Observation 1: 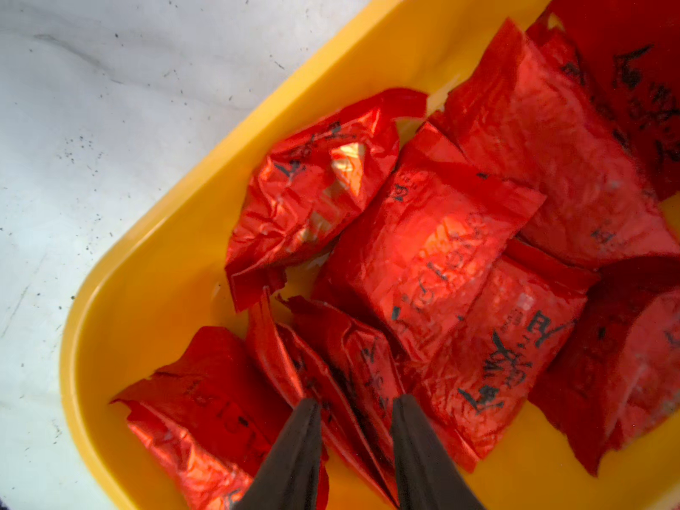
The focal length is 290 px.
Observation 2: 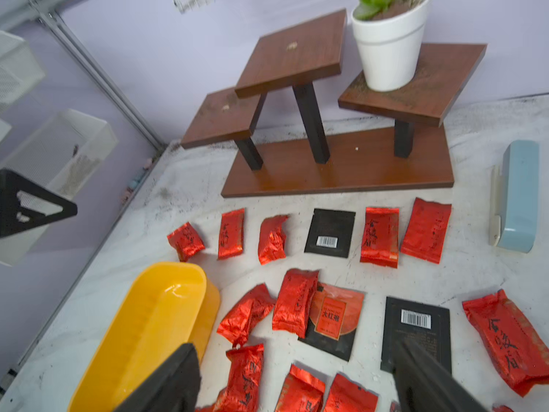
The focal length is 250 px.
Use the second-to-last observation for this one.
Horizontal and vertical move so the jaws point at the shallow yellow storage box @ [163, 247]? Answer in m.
0.061 m to the left / 0.048 m up
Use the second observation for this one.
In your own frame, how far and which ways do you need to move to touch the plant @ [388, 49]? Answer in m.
0.111 m to the right / 0.121 m up / 0.287 m forward
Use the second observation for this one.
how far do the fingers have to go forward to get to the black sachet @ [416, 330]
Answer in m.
about 0.164 m
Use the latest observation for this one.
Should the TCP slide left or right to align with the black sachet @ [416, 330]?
right
